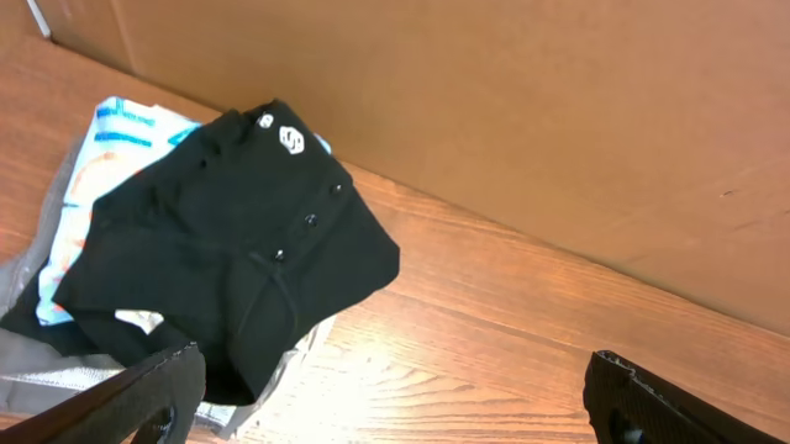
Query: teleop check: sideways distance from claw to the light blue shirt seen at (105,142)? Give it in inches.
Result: left: 9.3in
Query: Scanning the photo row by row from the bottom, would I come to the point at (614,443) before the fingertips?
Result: yes
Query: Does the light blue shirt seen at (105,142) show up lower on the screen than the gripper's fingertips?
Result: no
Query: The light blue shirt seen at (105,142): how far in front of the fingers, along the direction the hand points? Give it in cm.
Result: 24.7cm
